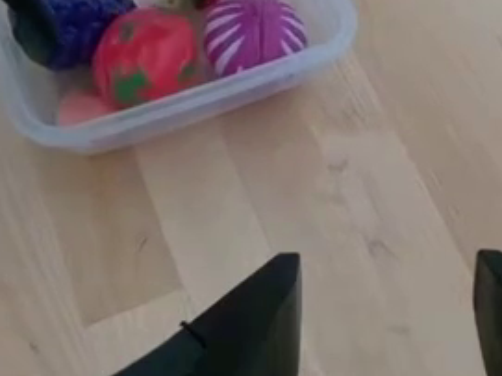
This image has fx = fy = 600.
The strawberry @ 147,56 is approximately 5 cm in width.
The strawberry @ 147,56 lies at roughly 28 cm from the camera.
